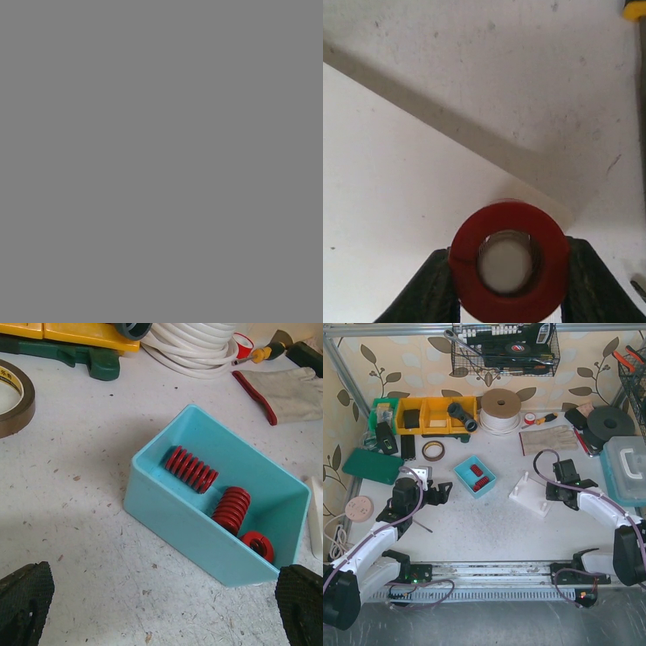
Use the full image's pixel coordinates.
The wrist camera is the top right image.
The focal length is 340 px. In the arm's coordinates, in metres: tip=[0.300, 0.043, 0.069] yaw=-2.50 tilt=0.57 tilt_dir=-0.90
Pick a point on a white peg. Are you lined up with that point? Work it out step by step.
White peg: pixel (505, 264)
Where the gripper would land: (504, 259)
Error right in the image ≈ 0.001 m
Error up in the image ≈ 0.002 m
Image right, in the arm's axes = (cos(yaw), sin(yaw)) = (cos(-2.50), sin(-2.50)) = (-0.801, -0.598)
Image up, in the arm's axes = (-sin(yaw), cos(yaw)) = (0.598, -0.801)
Move = error right * image right + error up * image up = 0.001 * (-0.801, -0.598) + 0.002 * (0.598, -0.801) = (0.000, -0.002) m
Goal = tip + move = (0.300, 0.043) + (0.000, -0.002) = (0.300, 0.041) m
Length of the move = sqrt(0.000^2 + (-0.002)^2) = 0.002 m
Lined up (within 0.02 m)? 0.002 < 0.02, so yes
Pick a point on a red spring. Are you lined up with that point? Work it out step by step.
Red spring: pixel (508, 313)
Where the gripper would land: (504, 259)
Error right in the image ≈ 0.001 m
Error up in the image ≈ -0.011 m
Image right, in the arm's axes = (cos(yaw), sin(yaw)) = (cos(-2.50), sin(-2.50)) = (-0.801, -0.598)
Image up, in the arm's axes = (-sin(yaw), cos(yaw)) = (0.598, -0.801)
Move = error right * image right + error up * image up = 0.001 * (-0.801, -0.598) + (-0.011) * (0.598, -0.801) = (-0.007, 0.008) m
Goal = tip + move = (0.300, 0.043) + (-0.007, 0.008) = (0.293, 0.051) m
Length of the move = sqrt((-0.007)^2 + 0.008^2) = 0.011 m
Lined up (within 0.02 m)? 0.011 < 0.02, so yes
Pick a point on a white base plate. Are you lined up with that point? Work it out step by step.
White base plate: pixel (356, 197)
Where the gripper would land: (504, 259)
Error right in the image ≈ -0.066 m
Error up in the image ≈ 0.015 m
Image right, in the arm's axes = (cos(yaw), sin(yaw)) = (cos(-2.50), sin(-2.50)) = (-0.801, -0.598)
Image up, in the arm's axes = (-sin(yaw), cos(yaw)) = (0.598, -0.801)
Move = error right * image right + error up * image up = -0.066 * (-0.801, -0.598) + 0.015 * (0.598, -0.801) = (0.062, 0.027) m
Goal = tip + move = (0.300, 0.043) + (0.062, 0.027) = (0.362, 0.070) m
Length of the move = sqrt(0.062^2 + 0.027^2) = 0.068 m
Lined up (within 0.02 m)? 0.068 >= 0.02, so no
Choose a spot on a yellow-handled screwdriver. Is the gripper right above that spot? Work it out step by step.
Yellow-handled screwdriver: pixel (643, 66)
Where the gripper would land: (504, 259)
Error right in the image ≈ 0.062 m
Error up in the image ≈ 0.073 m
Image right, in the arm's axes = (cos(yaw), sin(yaw)) = (cos(-2.50), sin(-2.50)) = (-0.801, -0.598)
Image up, in the arm's axes = (-sin(yaw), cos(yaw)) = (0.598, -0.801)
Move = error right * image right + error up * image up = 0.062 * (-0.801, -0.598) + 0.073 * (0.598, -0.801) = (-0.006, -0.096) m
Goal = tip + move = (0.300, 0.043) + (-0.006, -0.096) = (0.294, -0.053) m
Length of the move = sqrt((-0.006)^2 + (-0.096)^2) = 0.096 m
Lined up (within 0.02 m)? 0.096 >= 0.02, so no
